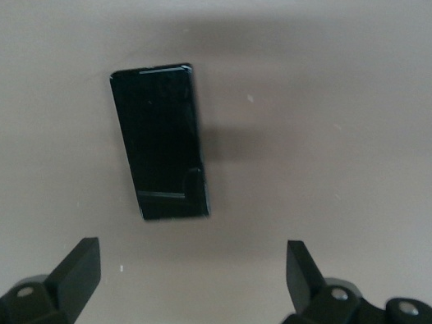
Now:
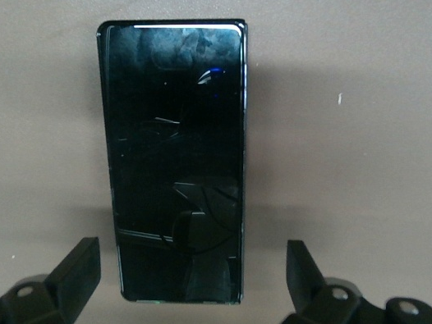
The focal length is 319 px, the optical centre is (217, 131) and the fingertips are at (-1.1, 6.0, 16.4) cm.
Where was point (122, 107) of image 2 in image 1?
[129, 120]
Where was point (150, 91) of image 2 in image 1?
[142, 108]
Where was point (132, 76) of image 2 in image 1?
[132, 101]
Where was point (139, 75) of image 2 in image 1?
[135, 100]
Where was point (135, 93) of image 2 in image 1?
[135, 110]
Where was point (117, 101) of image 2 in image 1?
[125, 117]
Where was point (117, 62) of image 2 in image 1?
[122, 94]
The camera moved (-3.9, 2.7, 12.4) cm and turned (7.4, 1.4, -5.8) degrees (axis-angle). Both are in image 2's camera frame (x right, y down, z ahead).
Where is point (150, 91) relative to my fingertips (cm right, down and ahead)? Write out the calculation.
In image 1: (142, 108)
Lens distortion: small
Without the rotation = (142, 108) rotated by (-7.4, -1.4, 5.8) degrees = (135, 141)
Parallax in y = 141 - 91 = 50 px
Pixels from centre = 141 - 131 = 10 px
Depth = (focal length * move down - pixels from centre * move ahead) / parallax = (319 * 2.7 - 10 * 12.4) / 50 = (861.3 - 124) / 50 = 737.3 / 50 = 14.7 cm
Right of the camera = (x - centre x) * depth / focal length = (150 - 217) * 14.7 / 319 = -3.1 cm
Down from the camera = (y - centre y) * depth / focal length = (91 - 131) * 14.7 / 319 = -1.8 cm
Offset = (right, down, depth) - fingertips = (-3.1, -1.8, 14.7) - (-1.1, 6.0, 16.4) = (-2.0, -7.8, -1.7) cm
Between the fingers? no
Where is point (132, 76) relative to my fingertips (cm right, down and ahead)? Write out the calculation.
In image 1: (132, 101)
Lens distortion: small
Without the rotation = (132, 101) rotated by (-7.4, -1.4, 5.8) degrees = (125, 133)
Parallax in y = 133 - 76 = 57 px
Pixels from centre = 133 - 131 = 2 px
Depth = (focal length * move down - pixels from centre * move ahead) / parallax = (319 * 2.7 - 2 * 12.4) / 57 = (861.3 - 24.8) / 57 = 836.5 / 57 = 14.7 cm
Right of the camera = (x - centre x) * depth / focal length = (132 - 217) * 14.7 / 319 = -3.9 cm
Down from the camera = (y - centre y) * depth / focal length = (76 - 131) * 14.7 / 319 = -2.5 cm
Offset = (right, down, depth) - fingertips = (-3.9, -2.5, 14.7) - (-1.1, 6.0, 16.4) = (-2.8, -8.5, -1.7) cm
Between the fingers? no
